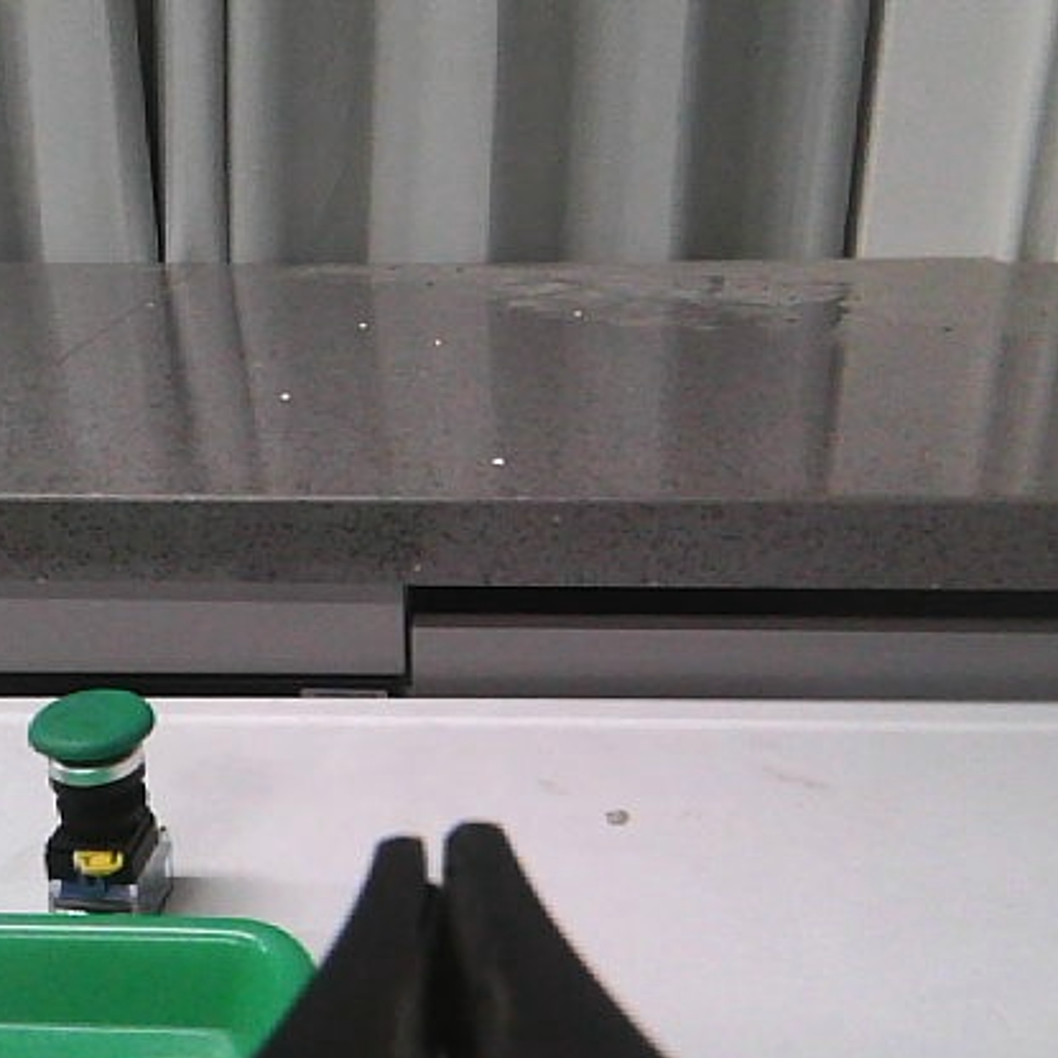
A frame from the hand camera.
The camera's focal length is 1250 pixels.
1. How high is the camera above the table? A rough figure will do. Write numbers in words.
Two hundred seventy-two millimetres.
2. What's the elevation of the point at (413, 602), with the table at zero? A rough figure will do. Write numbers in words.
Forty-two millimetres.
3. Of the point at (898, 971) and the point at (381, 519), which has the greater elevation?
The point at (381, 519).
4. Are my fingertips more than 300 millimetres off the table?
No.
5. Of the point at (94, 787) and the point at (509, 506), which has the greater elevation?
The point at (509, 506).
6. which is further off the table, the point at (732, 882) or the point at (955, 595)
The point at (955, 595).
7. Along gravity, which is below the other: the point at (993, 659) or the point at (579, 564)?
The point at (993, 659).
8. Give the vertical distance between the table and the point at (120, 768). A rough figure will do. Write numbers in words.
Sixty-four millimetres.
